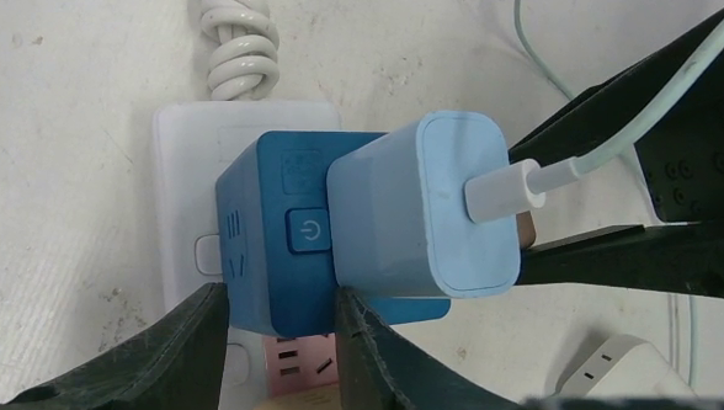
1. Next, the distance between the point at (x=5, y=346) and the point at (x=656, y=153).
A. 46.8 cm
B. 85.8 cm
C. 13.9 cm
D. 25.5 cm
D
2. Please give distance of the point at (x=627, y=156) from the point at (x=257, y=64).
A. 23.1 cm
B. 40.3 cm
A
3. Nearer to camera: the point at (x=257, y=64), or the point at (x=394, y=121)?
A. the point at (x=394, y=121)
B. the point at (x=257, y=64)
B
4. Find the distance between the point at (x=5, y=346) and the camera.
A. 18.6 cm
B. 31.9 cm
A
